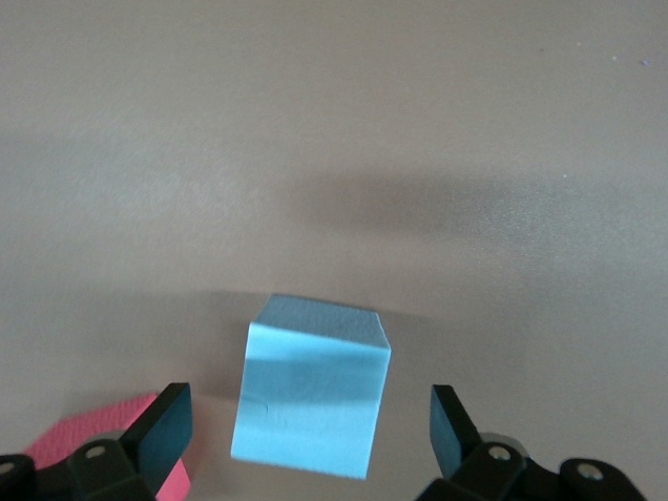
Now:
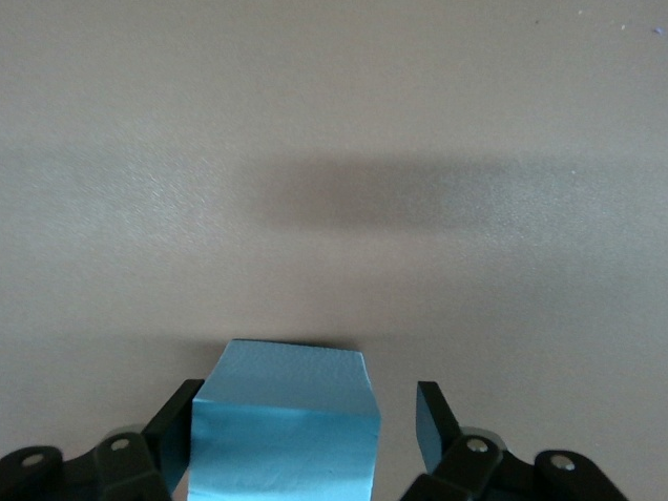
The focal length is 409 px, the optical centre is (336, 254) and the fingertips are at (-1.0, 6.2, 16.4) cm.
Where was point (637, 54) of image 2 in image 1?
[625, 80]
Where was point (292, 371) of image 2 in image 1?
[322, 318]
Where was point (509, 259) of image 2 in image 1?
[506, 261]
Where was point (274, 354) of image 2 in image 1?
[307, 306]
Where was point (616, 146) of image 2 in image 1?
[603, 157]
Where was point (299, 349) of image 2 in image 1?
[327, 305]
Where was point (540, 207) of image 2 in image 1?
[535, 215]
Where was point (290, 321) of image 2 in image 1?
[320, 288]
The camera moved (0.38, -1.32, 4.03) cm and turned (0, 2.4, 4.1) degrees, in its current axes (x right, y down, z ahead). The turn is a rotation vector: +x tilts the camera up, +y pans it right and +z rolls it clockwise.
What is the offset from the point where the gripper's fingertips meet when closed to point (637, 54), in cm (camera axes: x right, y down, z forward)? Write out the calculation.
Same point in image 1: (625, 80)
Lens distortion: small
With the camera's turn undone = (625, 80) rotated by (0, -2.4, -4.1) degrees = (587, 66)
Shift in x = 587 - 637 = -50 px
Pixels from centre = 587 - 336 = 251 px
Depth = (focal length × move right - pixels from centre × move ahead) / shift = (409 × 0.38 - 251 × 4.03) / (-50) = (155.42 - 1011.53) / (-50) = -856.11 / (-50) = 17.1 cm
Right of the camera ≈ 12.7 cm
Down from the camera ≈ -8.5 cm
From the fingertips = (right, down, depth) - fingertips = (12.7, -8.5, 17.1) - (-1.0, 6.2, 16.4) = (13.7, -14.7, 0.7) cm
If I closed now, would that point be between the fingertips? no
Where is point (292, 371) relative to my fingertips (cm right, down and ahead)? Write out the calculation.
Same point in image 1: (322, 318)
Lens distortion: small
With the camera's turn undone = (322, 318) rotated by (0, -2.4, -4.1) degrees = (309, 320)
Shift in y = 320 - 371 = -51 px
Pixels from centre = 320 - 254 = 66 px
Depth = (focal length × move down - pixels from centre × move ahead) / shift = (409 × (-1.32) - 66 × 4.03) / (-51) = (-539.88 - 265.98) / (-51) = -805.86 / (-51) = 15.8 cm
Right of the camera = (x - centre x) × depth / focal length = (292 - 336) × 15.8 / 409 = -1.7 cm
Down from the camera = (y - centre y) × depth / focal length = (371 - 254) × 15.8 / 409 = 4.5 cm
From the fingertips = (right, down, depth) - fingertips = (-1.7, 4.5, 15.8) - (-1.0, 6.2, 16.4) = (-0.7, -1.7, -0.6) cm
If I closed now, would that point be between the fingertips? maybe
